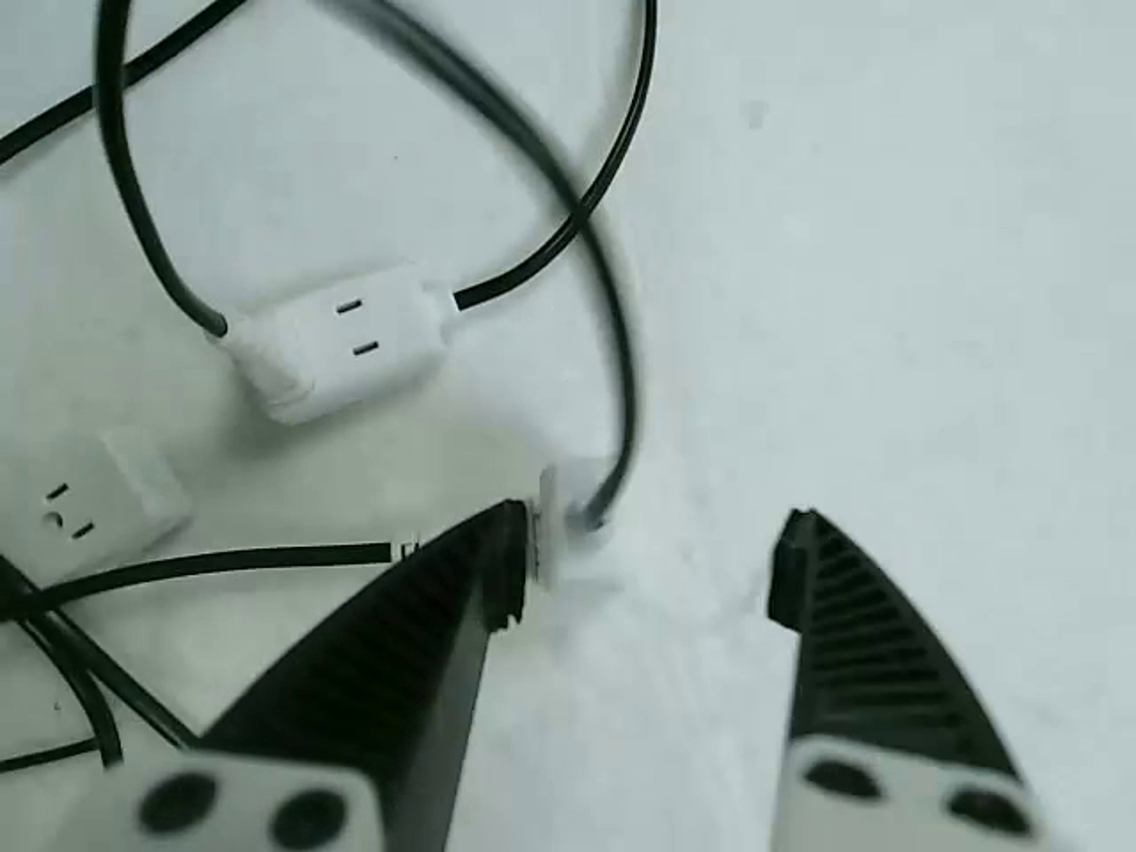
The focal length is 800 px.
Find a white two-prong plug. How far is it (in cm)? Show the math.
Location: (361, 338)
Opposite edges: (245, 377), (455, 306)
Size in the image = sqrt((455 - 245)^2 + (377 - 306)^2) = 222 px
True size ≈ 5.8 cm
Depth = focal length * true size / size in the image = 800 * 5.8 / 222 = 20.9 cm
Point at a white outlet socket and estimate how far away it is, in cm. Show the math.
Location: (89, 501)
Opposite edges: (69, 437), (106, 565)
Size in the image = sqrt((106 - 69)^2 + (565 - 437)^2) = 133 px
True size ≈ 3.3 cm
Depth = focal length * true size / size in the image = 800 * 3.3 / 133 = 19.8 cm
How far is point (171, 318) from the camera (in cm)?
21.8
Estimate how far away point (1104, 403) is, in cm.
21.4
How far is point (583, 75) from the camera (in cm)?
21.9
